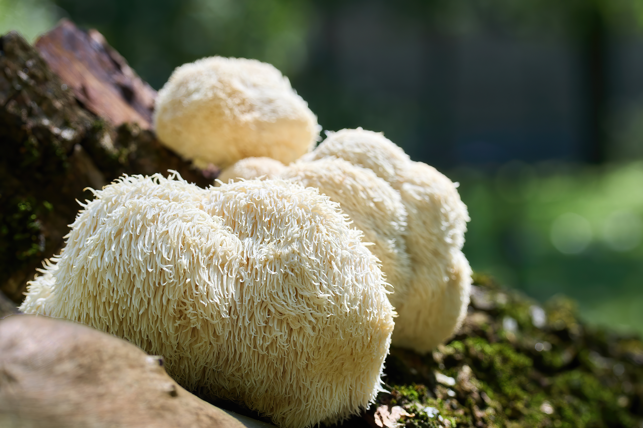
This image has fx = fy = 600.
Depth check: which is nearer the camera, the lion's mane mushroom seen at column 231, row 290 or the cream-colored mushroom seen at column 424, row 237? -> The lion's mane mushroom.
